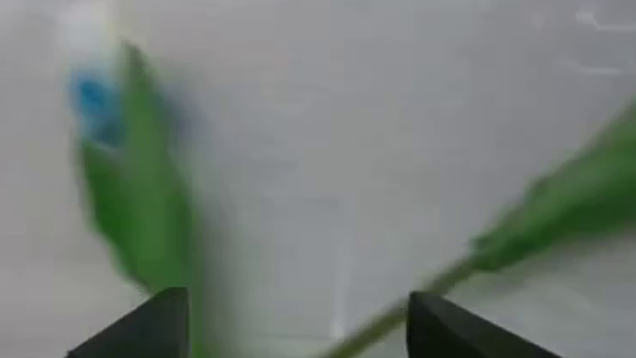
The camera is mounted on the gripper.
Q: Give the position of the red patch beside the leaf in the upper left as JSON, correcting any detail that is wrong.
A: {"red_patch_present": false, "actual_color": "blue", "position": "upper left, beside the green leaf"}
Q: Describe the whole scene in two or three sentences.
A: A blurry close-up shows green, leafy plant-like items on a pale grey-white surface, with a small blue patch near one of them. Two dark gripper fingers reach in from the bottom edge.
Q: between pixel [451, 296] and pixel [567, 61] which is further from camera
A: Pixel [567, 61].
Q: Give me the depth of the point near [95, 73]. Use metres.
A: Approx. 0.163m.
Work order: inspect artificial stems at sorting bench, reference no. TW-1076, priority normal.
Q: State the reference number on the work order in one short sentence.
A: The reference number is TW-1076.
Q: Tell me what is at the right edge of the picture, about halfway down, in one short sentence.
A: It is a green, leaf-like shape attached to a thin stem.
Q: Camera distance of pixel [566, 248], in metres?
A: Approx. 0.137m.
